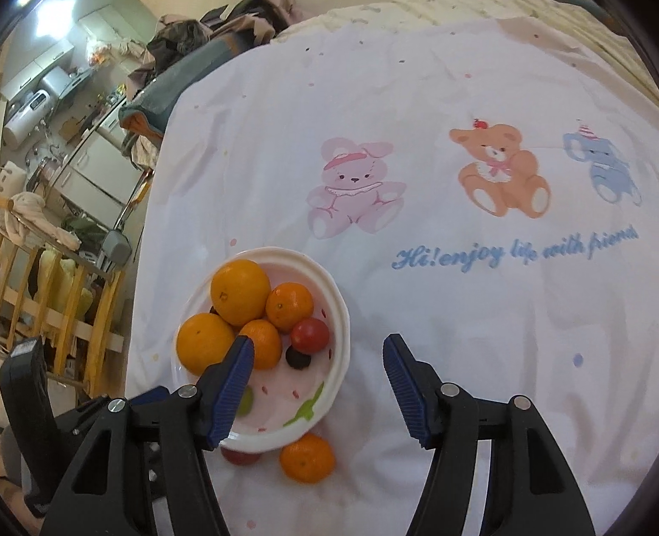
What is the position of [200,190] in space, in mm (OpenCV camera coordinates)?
(-201, -122, 361)

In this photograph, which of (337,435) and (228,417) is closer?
(228,417)

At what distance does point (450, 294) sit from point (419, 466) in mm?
137

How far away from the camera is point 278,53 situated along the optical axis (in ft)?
1.624

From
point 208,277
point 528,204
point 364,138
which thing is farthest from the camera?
point 364,138

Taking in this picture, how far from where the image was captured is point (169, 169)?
1.223 ft

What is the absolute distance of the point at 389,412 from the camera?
171mm

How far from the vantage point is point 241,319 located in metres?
0.223

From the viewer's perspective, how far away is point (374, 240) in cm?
24.0

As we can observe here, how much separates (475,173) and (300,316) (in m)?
0.222

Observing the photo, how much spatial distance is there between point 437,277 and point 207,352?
0.208 meters

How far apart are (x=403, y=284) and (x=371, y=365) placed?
0.234 feet

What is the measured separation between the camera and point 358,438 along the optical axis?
6.75 inches

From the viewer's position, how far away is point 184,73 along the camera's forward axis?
39.8cm

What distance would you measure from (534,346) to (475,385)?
0.056 metres

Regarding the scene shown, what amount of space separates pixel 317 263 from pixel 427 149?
0.584 ft

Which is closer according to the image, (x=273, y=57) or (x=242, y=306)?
(x=242, y=306)

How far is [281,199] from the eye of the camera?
307mm

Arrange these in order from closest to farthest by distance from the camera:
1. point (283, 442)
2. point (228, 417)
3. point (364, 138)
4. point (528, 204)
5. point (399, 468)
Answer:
point (228, 417) < point (399, 468) < point (283, 442) < point (528, 204) < point (364, 138)

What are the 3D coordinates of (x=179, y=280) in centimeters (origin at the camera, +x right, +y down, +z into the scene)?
(-19.6, 1.6, 30.1)

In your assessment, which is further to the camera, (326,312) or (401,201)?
(401,201)

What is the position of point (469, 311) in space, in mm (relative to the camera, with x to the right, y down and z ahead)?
(109, 33, 180)

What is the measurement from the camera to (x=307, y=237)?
0.894 feet
